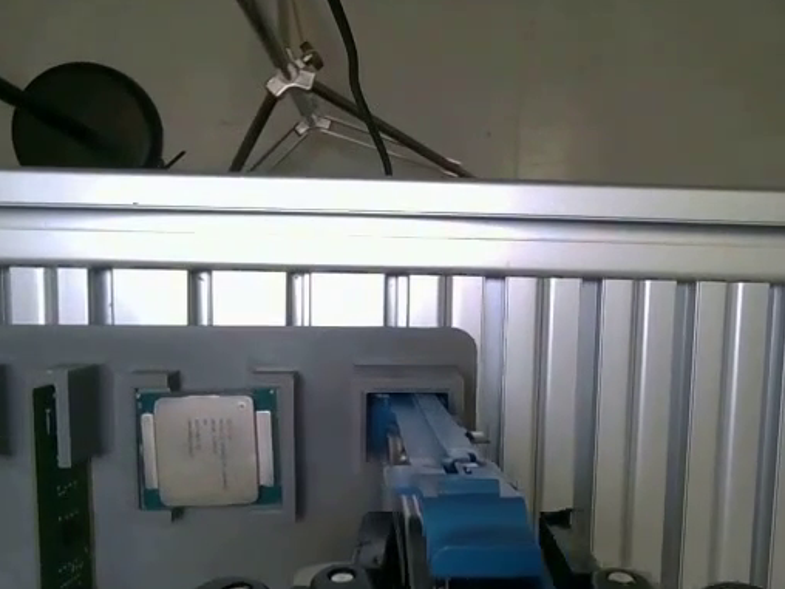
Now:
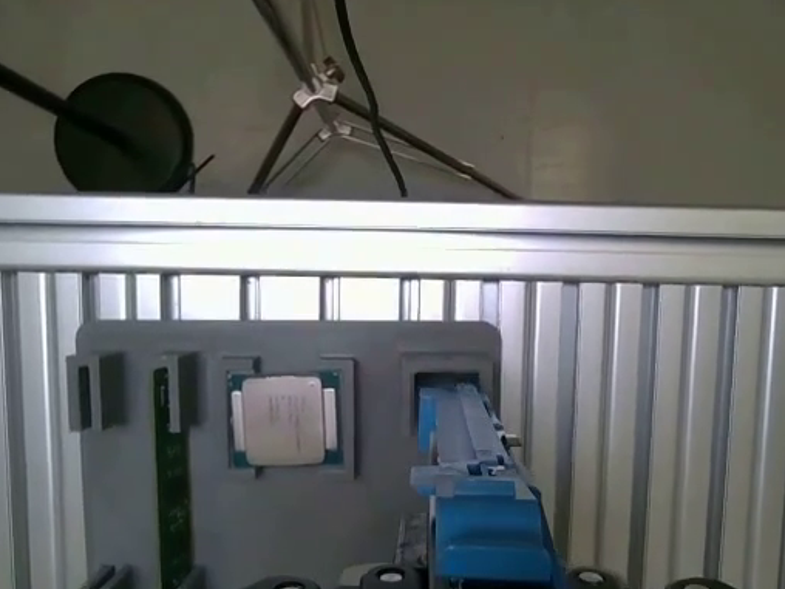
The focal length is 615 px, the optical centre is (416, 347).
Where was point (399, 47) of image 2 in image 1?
[381, 39]
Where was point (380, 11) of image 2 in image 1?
[362, 2]
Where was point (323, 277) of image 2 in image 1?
[278, 273]
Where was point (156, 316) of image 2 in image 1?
[77, 318]
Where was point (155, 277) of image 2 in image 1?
[81, 272]
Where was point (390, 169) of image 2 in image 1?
[371, 166]
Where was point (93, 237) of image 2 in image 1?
[1, 222]
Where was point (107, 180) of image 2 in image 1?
hidden
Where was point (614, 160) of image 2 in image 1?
[603, 159]
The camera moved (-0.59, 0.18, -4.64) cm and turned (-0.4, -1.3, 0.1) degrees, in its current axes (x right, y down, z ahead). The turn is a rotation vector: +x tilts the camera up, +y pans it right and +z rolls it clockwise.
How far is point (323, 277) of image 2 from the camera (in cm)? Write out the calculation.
In image 1: (278, 273)
Lens distortion: small
With the camera's turn undone = (278, 273) rotated by (0.4, 1.3, -0.1) degrees = (292, 269)
Shift in x = 292 − 323 = -31 px
Pixels from centre = 292 − 416 = -124 px
Depth = (focal length × move right − pixels from centre × move ahead) ÷ shift = (615 × (-0.59) − (-124) × (-4.64)) ÷ (-31) = (-362.85 − 575.36) ÷ (-31) = -938.21 ÷ (-31) = 30.3 cm
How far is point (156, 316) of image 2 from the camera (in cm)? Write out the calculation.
In image 1: (77, 318)
Lens distortion: small
With the camera's turn undone = (77, 318) rotated by (0.4, 1.3, -0.1) degrees = (95, 315)
Shift in x = 95 − 156 = -61 px
Pixels from centre = 95 − 416 = -321 px
Depth = (focal length × move right − pixels from centre × move ahead) ÷ shift = (615 × (-0.59) − (-321) × (-4.64)) ÷ (-61) = (-362.85 − 1489.44) ÷ (-61) = -1852.29 ÷ (-61) = 30.4 cm
